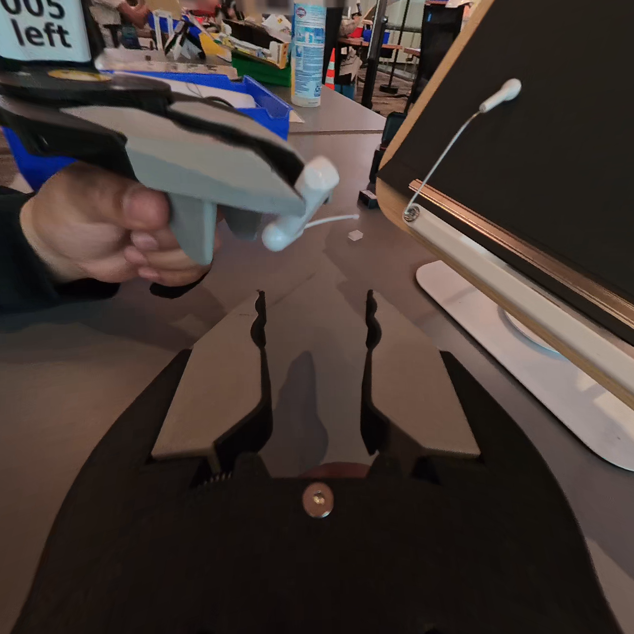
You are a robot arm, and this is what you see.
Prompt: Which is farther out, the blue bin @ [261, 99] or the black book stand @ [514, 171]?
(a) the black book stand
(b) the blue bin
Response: b

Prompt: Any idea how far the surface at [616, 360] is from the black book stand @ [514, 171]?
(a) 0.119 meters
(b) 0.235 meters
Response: a

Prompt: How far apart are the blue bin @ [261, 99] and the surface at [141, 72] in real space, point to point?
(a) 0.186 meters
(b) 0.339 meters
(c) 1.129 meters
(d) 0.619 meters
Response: a

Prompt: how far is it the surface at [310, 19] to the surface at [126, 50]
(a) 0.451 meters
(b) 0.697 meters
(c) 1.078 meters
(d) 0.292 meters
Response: c

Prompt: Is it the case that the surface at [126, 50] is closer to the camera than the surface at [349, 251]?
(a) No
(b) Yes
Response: a

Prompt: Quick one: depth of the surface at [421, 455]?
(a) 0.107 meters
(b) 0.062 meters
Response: b

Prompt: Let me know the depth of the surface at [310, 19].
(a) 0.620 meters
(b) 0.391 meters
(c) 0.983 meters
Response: a

